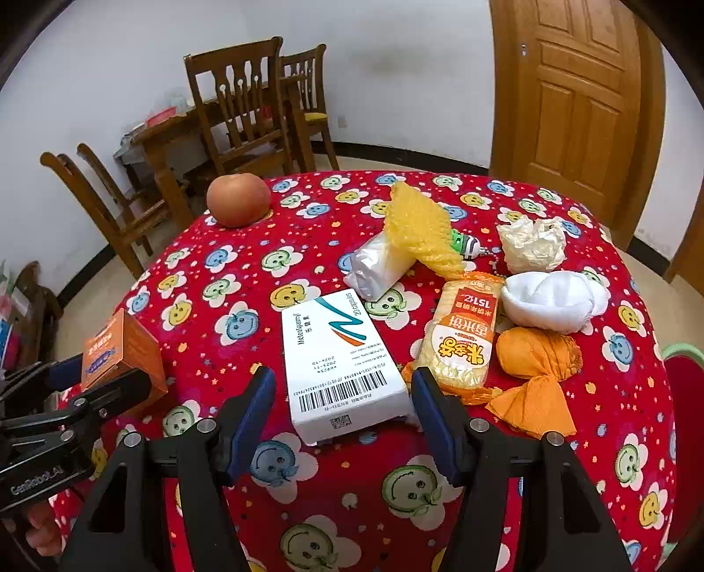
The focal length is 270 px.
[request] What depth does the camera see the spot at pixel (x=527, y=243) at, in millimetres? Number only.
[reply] 149
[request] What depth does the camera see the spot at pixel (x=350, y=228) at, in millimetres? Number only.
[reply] 254
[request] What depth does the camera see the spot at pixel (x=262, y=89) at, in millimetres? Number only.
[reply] 778
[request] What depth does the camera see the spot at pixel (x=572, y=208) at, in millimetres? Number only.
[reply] 243
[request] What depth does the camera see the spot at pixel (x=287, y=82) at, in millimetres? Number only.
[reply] 907
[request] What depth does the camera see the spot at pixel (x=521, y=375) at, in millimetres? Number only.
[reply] 122
